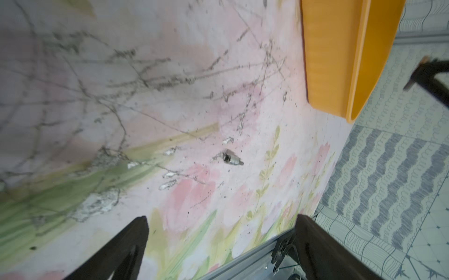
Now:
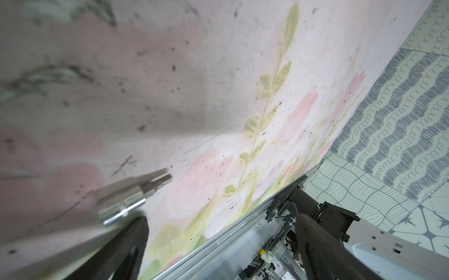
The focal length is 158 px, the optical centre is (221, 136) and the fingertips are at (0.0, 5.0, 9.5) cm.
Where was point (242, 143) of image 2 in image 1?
[258, 182]
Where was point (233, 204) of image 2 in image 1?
[250, 230]
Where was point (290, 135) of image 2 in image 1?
[283, 182]
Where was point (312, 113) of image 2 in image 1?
[295, 169]
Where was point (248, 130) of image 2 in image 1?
[261, 176]
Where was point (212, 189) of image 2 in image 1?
[242, 209]
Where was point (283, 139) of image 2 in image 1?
[279, 184]
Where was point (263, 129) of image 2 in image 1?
[267, 176]
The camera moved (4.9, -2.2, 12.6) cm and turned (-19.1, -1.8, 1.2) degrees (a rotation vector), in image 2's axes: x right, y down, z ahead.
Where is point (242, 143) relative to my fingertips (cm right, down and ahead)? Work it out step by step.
Match in image 1: (258, 182)
Lens distortion: small
Without the rotation = (258, 182) rotated by (19.1, 1.8, -1.2) degrees = (262, 127)
Disparity in x = 262 - 242 = 20 px
Pixels from centre = 262 - 221 = 41 px
Depth = (focal length * move right - pixels from centre * move ahead) / disparity = (158 * 4.9 - 41 * 12.6) / 20 = (774.2 - 516.6) / 20 = 257.6 / 20 = 12.9 cm
Right of the camera = (x - centre x) * depth / focal length = (242 - 221) * 12.9 / 158 = 1.7 cm
Down from the camera = (y - centre y) * depth / focal length = (143 - 136) * 12.9 / 158 = 0.6 cm
Offset = (right, down, depth) - fingertips = (1.7, 0.6, 12.9) - (0.0, 5.0, 9.5) = (1.7, -4.4, 3.4) cm
Would the fingertips close on that exact spot? no
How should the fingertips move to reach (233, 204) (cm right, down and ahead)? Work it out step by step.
Match in image 1: (250, 230)
Lens distortion: small, but non-square pixels can throw off triangulation
Depth ≈ 19.2 cm
Right of the camera ≈ 1.4 cm
Down from the camera ≈ 7.8 cm
Offset = (right, down, depth) - fingertips = (1.4, 7.8, 19.2) - (0.0, 5.0, 9.5) = (1.4, 2.8, 9.7) cm
Would the fingertips close on that exact spot? no
